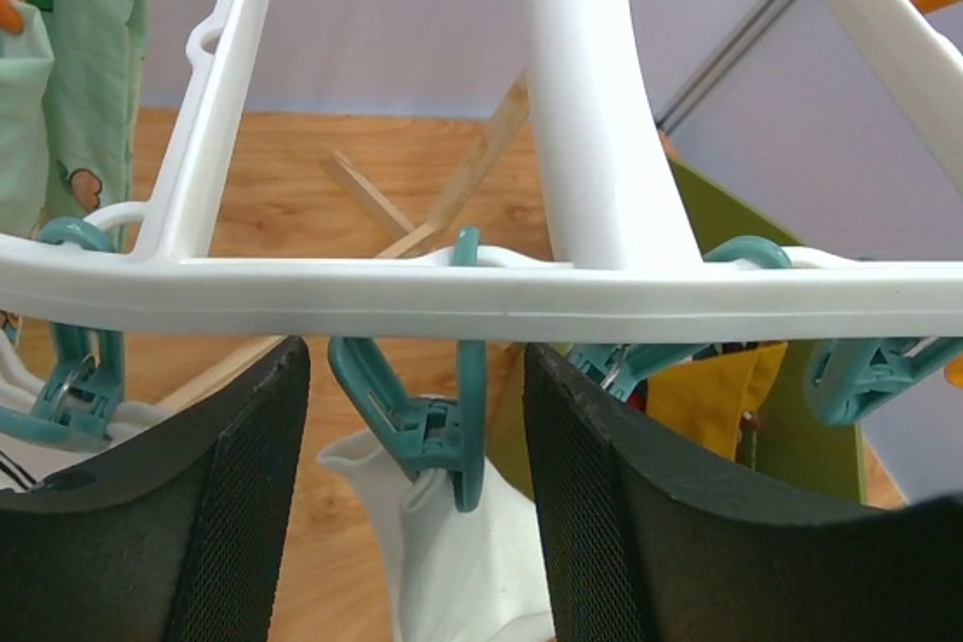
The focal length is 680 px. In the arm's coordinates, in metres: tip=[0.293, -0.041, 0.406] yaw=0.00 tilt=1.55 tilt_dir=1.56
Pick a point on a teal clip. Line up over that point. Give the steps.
Teal clip: pixel (425, 431)
Spot straight below the gripper: (414, 361)
Offset right in the picture: about 0.005 m
Offset up in the picture: about -0.012 m
Picture right, in the arm's axes = (cos(yaw), sin(yaw)) = (cos(0.00), sin(0.00)) = (1.000, 0.000)
Picture up, in the arm's axes = (-sin(yaw), cos(yaw)) = (0.000, 1.000)
Move = offset right * picture right + offset up * picture up = 0.005 * (1.000, 0.000) + (-0.012) * (0.000, 1.000) = (0.005, -0.012) m
New position = tip + move = (0.293, -0.041) + (0.005, -0.012) = (0.298, -0.053) m
Length of the move = sqrt(0.005^2 + (-0.012)^2) = 0.013 m
Lined up before moving (within 0.02 m)? 0.013 < 0.02, so yes
